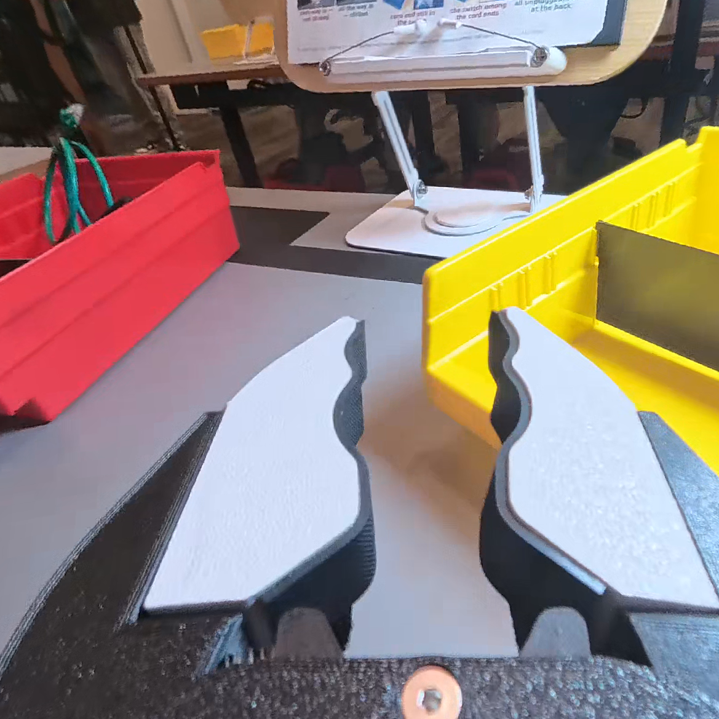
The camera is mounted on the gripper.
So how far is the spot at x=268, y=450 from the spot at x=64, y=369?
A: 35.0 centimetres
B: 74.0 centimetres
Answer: A
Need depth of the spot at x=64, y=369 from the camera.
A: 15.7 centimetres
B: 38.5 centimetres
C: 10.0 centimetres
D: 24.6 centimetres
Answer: B
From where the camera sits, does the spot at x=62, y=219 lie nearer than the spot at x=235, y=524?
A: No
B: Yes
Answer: A
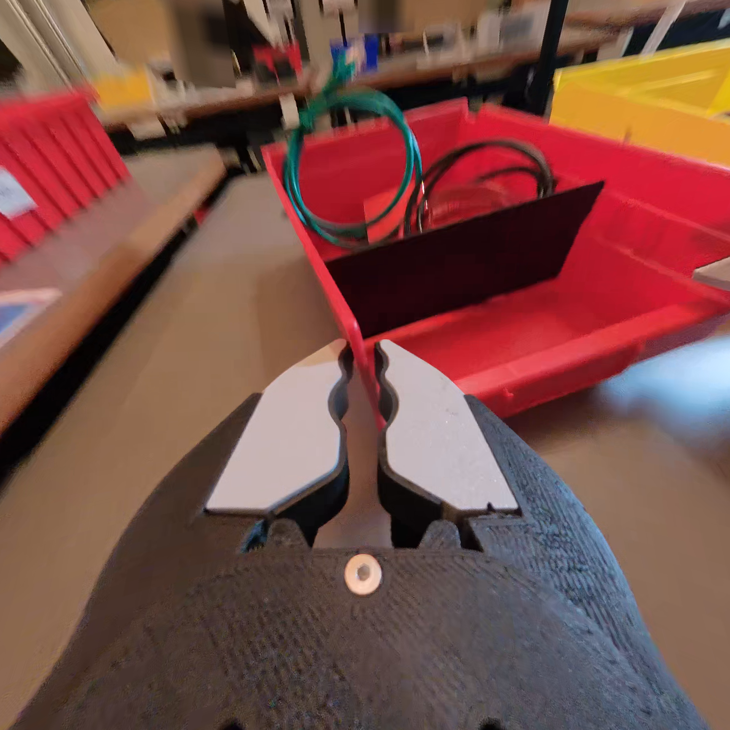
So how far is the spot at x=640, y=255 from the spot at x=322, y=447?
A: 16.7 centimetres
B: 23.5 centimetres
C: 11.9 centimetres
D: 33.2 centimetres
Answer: B
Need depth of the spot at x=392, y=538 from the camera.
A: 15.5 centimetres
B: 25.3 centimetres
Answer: A
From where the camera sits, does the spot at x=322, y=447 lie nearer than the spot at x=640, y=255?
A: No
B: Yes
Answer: B
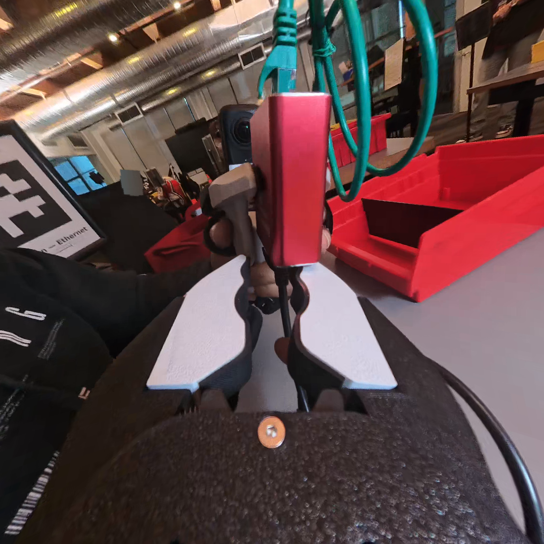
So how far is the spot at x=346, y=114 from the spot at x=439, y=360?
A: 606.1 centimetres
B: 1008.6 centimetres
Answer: A
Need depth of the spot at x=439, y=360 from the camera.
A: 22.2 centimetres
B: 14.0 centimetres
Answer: A
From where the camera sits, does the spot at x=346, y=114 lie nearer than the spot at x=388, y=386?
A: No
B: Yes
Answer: A
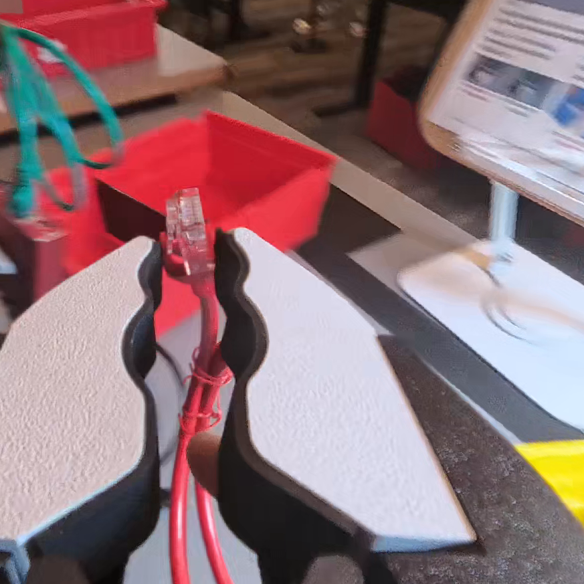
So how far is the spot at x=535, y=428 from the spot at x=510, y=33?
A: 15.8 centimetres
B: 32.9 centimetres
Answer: B
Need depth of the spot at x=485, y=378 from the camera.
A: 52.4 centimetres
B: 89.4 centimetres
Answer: A
